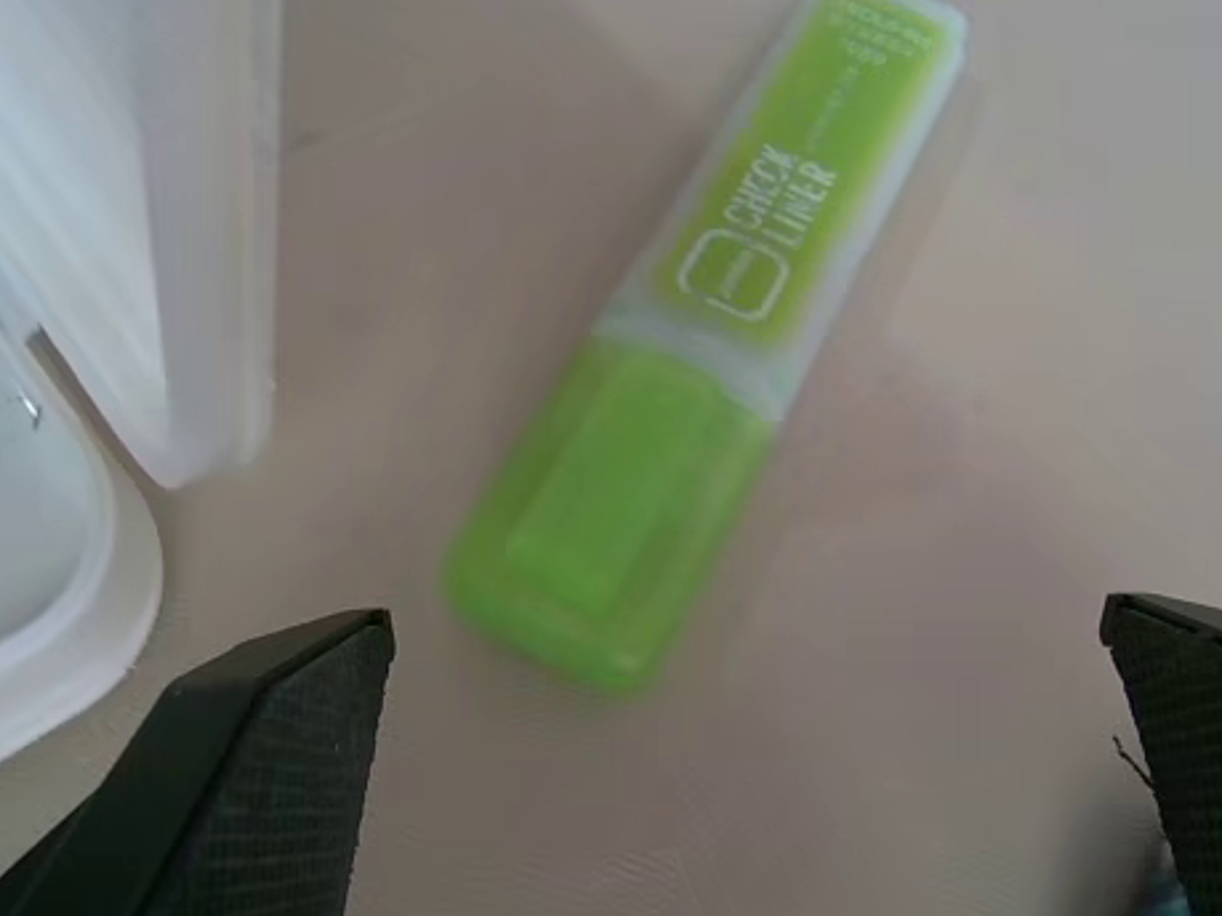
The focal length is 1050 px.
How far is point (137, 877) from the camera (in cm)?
5.8
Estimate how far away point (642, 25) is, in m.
0.164
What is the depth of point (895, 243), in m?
0.154
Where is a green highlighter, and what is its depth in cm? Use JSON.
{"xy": [584, 555], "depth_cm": 11.1}
